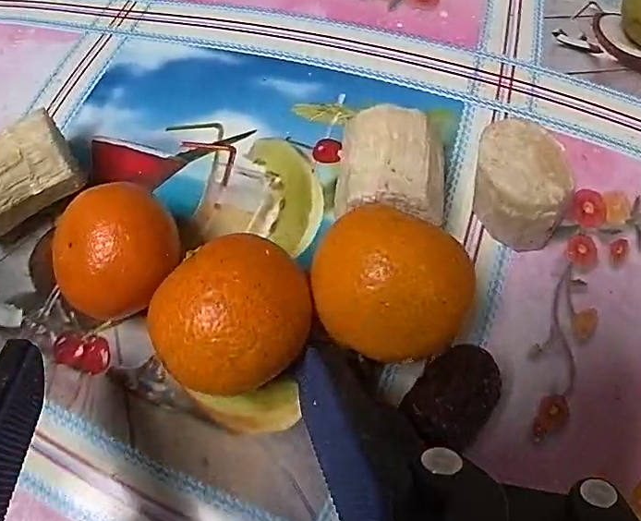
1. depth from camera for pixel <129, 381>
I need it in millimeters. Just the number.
138
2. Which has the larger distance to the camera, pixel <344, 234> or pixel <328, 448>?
pixel <344, 234>
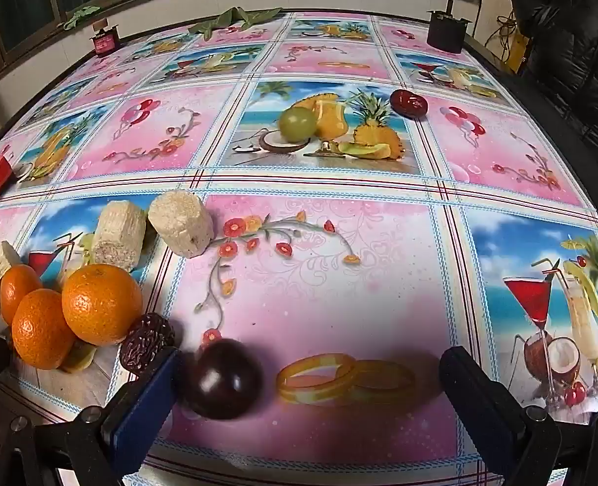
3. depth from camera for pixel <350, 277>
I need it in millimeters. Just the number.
133
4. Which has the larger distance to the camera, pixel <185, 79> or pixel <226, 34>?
pixel <226, 34>
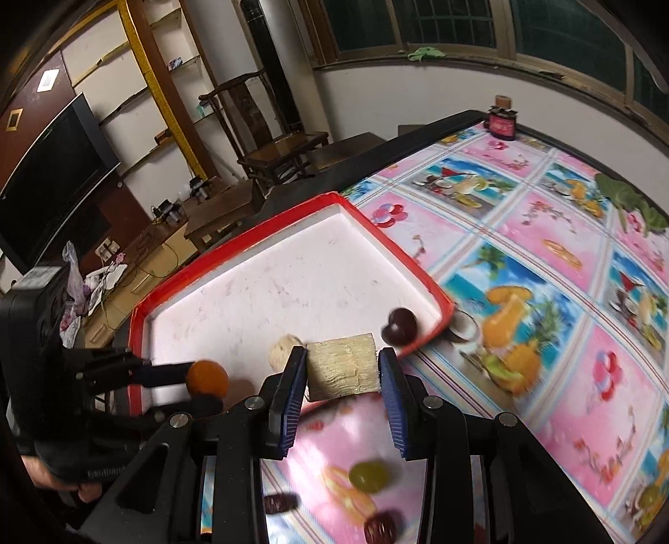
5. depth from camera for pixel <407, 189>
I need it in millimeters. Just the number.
316
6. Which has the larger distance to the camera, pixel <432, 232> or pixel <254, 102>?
pixel <254, 102>
